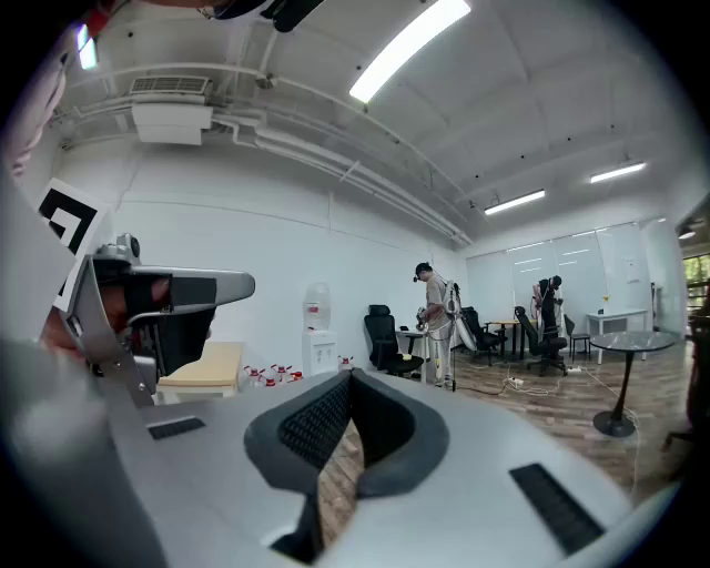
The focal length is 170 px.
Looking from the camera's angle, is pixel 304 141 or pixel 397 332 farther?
pixel 397 332

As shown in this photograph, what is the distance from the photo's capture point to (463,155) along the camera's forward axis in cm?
230.0

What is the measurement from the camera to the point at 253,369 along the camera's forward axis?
4.176 ft

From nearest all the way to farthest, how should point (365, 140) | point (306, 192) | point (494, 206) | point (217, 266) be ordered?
point (217, 266) < point (306, 192) < point (365, 140) < point (494, 206)

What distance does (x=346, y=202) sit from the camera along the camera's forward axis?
231.0 cm

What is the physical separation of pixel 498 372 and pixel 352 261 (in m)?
2.766

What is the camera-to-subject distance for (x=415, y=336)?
200.7 cm

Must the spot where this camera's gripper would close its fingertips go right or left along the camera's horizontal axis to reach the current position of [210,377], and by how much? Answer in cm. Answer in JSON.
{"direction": "left", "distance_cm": 60.3}

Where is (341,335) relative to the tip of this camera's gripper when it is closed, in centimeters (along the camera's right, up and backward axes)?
(-17.4, -55.8, -187.4)

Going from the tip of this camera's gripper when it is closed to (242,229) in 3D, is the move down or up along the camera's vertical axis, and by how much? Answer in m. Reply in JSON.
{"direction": "up", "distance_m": 0.625}

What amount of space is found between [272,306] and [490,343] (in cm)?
343.0

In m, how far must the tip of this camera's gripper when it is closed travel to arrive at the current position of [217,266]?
1.766

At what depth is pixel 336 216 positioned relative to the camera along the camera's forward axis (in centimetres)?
216.4

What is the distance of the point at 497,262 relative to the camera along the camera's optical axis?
11.071ft

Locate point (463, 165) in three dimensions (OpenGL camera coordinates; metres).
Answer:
(2.095, 2.340, -2.532)

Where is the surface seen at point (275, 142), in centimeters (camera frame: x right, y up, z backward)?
(-80.6, 143.5, -128.2)

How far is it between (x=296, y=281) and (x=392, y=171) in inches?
103.83

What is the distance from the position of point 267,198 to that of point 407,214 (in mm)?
2629

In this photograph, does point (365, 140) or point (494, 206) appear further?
point (494, 206)

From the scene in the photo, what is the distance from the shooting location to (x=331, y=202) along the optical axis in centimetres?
214.1

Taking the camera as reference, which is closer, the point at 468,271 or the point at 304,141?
the point at 304,141

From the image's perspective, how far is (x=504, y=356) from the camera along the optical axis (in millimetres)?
2427

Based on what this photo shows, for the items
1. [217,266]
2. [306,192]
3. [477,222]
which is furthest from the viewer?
[477,222]

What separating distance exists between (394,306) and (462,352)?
7.778 ft

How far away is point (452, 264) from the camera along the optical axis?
4037 mm

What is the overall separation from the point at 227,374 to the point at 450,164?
4149 millimetres

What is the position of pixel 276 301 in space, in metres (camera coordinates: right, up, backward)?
(-0.801, -0.161, -1.597)
